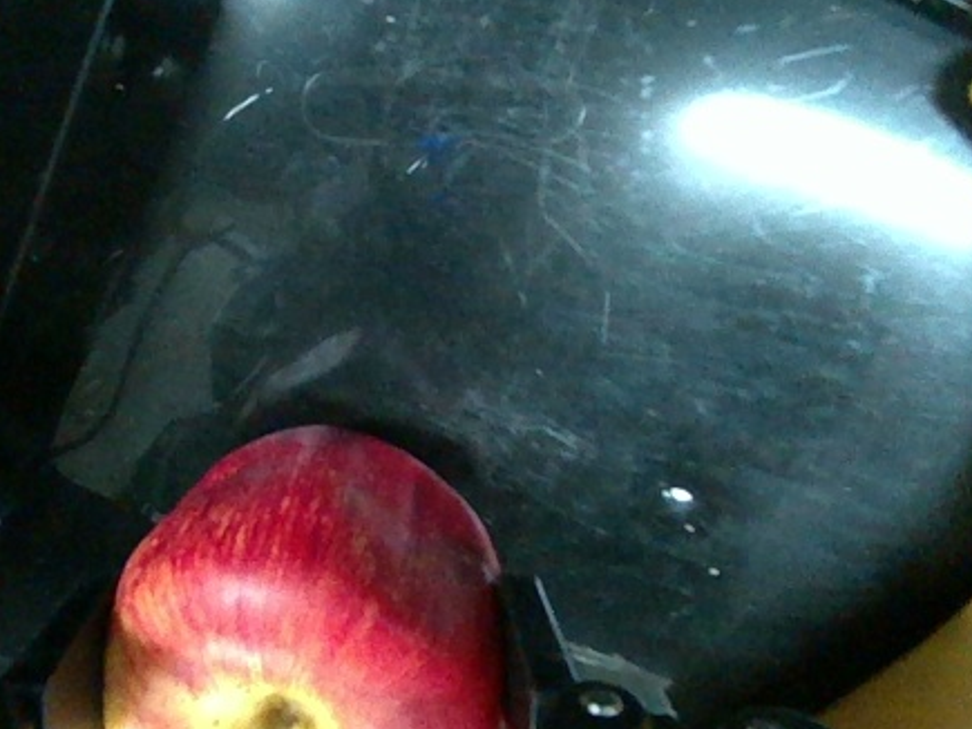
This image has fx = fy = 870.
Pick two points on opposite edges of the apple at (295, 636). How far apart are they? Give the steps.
Physical size ≈ 6.3 cm
Endpoints: (108, 636), (499, 636)
Size in the image = 499 − 108 = 391 px
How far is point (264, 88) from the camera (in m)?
0.17
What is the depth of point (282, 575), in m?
0.13
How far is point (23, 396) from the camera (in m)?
0.19
